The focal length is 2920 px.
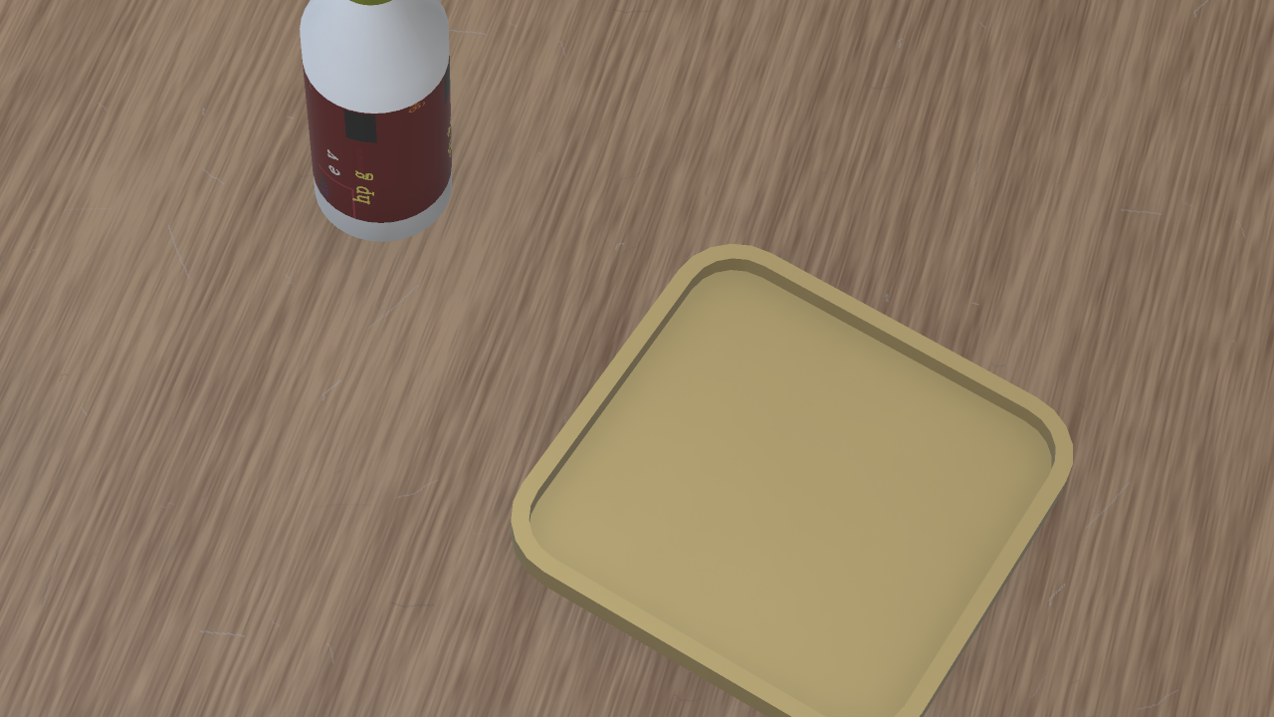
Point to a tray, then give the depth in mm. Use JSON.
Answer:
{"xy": [791, 492], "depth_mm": 1194}

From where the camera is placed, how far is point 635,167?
1274 millimetres

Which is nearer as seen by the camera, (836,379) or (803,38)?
(836,379)

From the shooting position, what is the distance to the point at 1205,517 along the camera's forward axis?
3.936ft

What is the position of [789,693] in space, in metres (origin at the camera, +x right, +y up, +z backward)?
(0.060, -0.132, -1.149)

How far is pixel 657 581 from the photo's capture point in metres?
1.17

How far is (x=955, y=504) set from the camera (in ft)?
3.92

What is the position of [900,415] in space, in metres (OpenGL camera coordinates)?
(0.109, -0.024, -1.214)

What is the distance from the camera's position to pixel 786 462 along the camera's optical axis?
3.939 ft

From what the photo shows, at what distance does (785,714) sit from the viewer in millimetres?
1135

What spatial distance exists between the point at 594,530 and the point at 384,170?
17.1 centimetres

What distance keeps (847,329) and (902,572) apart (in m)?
0.12

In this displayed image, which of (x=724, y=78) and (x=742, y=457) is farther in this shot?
(x=724, y=78)

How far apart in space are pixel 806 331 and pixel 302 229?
8.66 inches

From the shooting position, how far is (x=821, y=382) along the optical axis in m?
1.22

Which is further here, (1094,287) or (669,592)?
(1094,287)

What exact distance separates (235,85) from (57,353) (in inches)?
5.99

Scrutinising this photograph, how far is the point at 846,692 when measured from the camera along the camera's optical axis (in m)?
1.15
